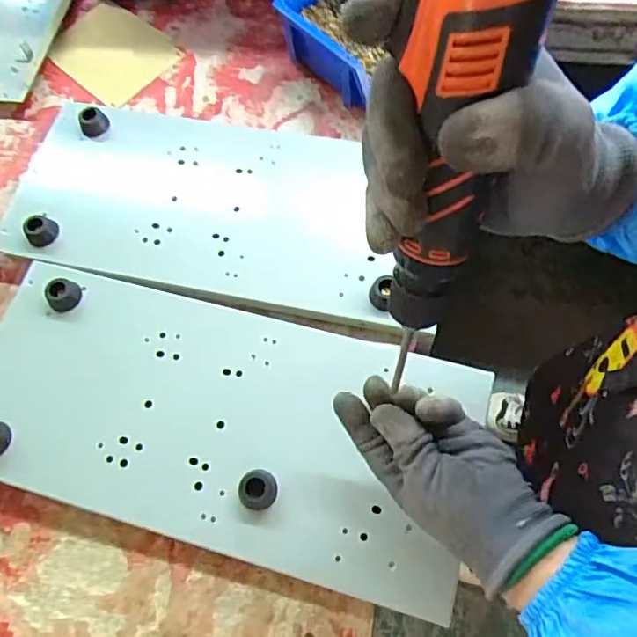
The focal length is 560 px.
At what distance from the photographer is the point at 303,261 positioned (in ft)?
1.765

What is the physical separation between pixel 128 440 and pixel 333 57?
1.397 feet

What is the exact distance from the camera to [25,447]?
47.5 cm

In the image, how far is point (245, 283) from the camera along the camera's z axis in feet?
1.738

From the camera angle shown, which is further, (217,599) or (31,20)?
(31,20)

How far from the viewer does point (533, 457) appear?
0.807 m

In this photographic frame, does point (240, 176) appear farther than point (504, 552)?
Yes

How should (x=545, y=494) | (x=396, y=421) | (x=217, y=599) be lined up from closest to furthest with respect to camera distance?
(x=396, y=421) → (x=217, y=599) → (x=545, y=494)

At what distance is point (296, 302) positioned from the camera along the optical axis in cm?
52.2

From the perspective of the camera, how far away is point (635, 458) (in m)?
0.466

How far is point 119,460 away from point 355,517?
0.654 ft

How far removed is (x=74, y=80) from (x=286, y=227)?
34.8cm

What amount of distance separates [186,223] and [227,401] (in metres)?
0.189

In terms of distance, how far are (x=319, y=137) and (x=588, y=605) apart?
481 millimetres

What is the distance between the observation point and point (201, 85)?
2.151 feet

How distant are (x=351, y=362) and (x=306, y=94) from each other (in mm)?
334

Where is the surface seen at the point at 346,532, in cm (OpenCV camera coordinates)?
(2.2, 16.6, 43.8)

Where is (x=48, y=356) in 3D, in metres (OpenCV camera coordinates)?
(-0.241, 0.034, 0.505)

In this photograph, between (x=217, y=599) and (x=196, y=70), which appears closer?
(x=217, y=599)

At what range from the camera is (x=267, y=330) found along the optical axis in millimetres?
508

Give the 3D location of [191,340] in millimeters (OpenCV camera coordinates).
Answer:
(-115, 19, 510)

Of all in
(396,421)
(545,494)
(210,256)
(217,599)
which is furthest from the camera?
(545,494)

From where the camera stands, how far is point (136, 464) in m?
0.468
